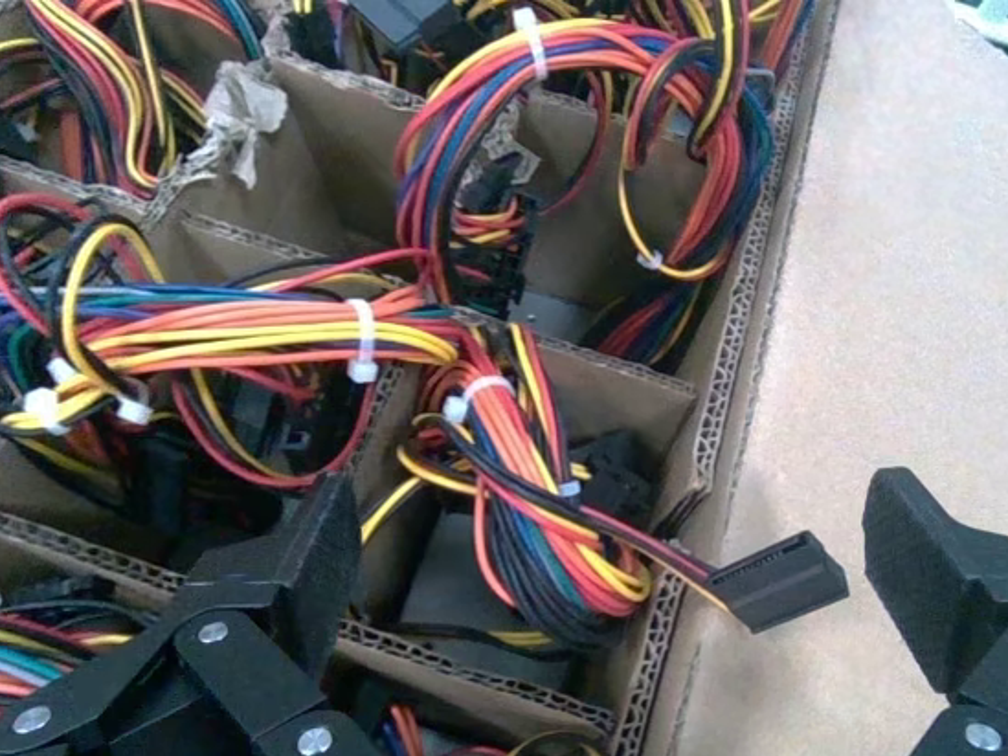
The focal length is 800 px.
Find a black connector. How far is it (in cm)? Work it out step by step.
Position in the image: (777, 586)
Edge pixels: (730, 606), (834, 560)
Span in the image = sqrt((834 - 730)^2 + (606 - 560)^2) = 114 px
Real span: about 2.3 cm
Distance = focal length * real span / span in the image = 800 * 2.3 / 114 = 16.1 cm
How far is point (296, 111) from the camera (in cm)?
26.5
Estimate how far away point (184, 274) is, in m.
0.226
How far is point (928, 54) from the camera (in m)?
0.274
